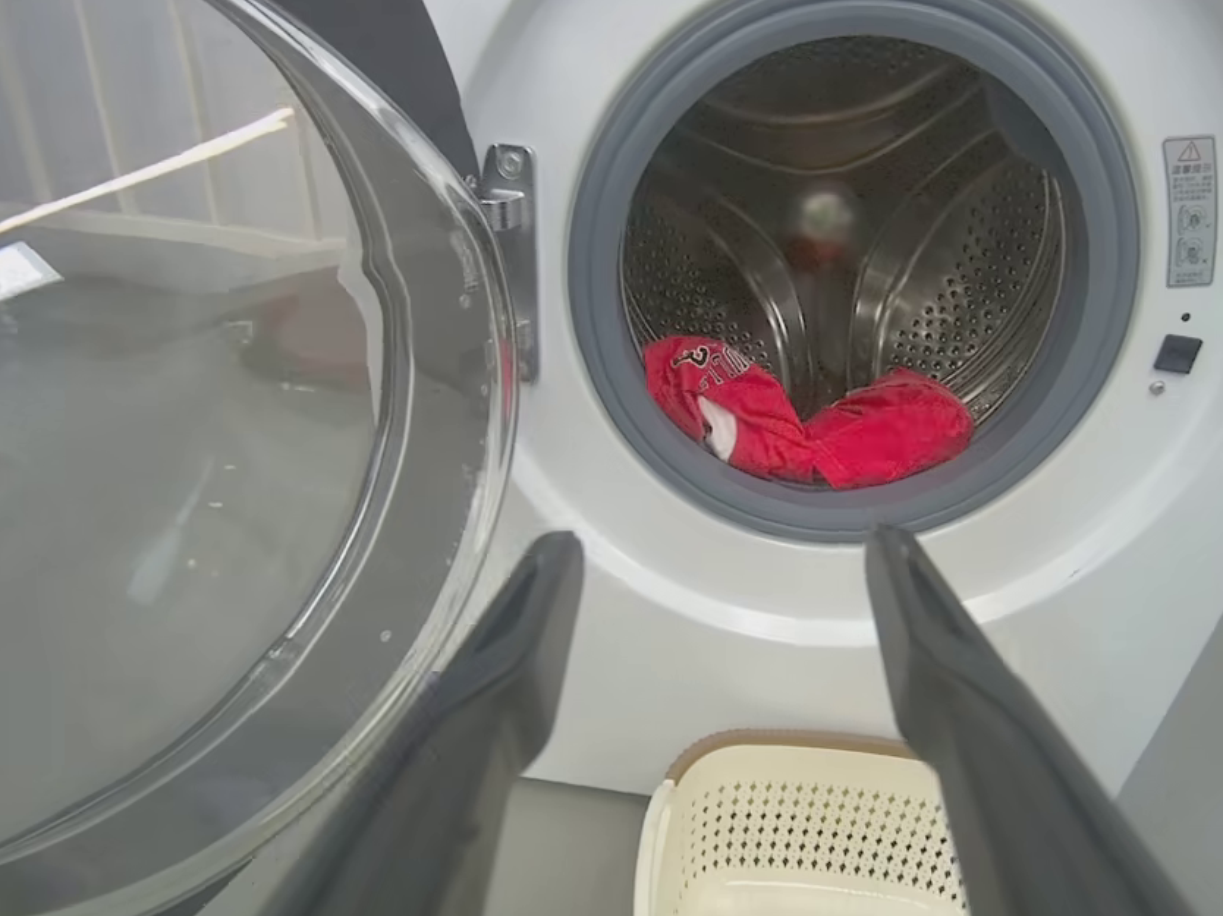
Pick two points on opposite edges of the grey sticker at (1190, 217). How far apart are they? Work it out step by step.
Physical size ≈ 7.9 cm
Edge pixels: (1190, 137), (1190, 286)
Size in pixels = 286 - 137 = 149 px
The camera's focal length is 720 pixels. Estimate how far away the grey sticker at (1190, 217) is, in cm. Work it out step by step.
Depth = focal length · physical size / size in pixels = 720 · 7.9 / 149 = 38.2 cm
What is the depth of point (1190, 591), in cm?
45.9
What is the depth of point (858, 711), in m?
0.535
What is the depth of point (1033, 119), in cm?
37.9
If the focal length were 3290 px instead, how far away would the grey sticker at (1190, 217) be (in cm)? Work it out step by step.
Depth = focal length · physical size / size in pixels = 3290 · 7.9 / 149 = 174.4 cm
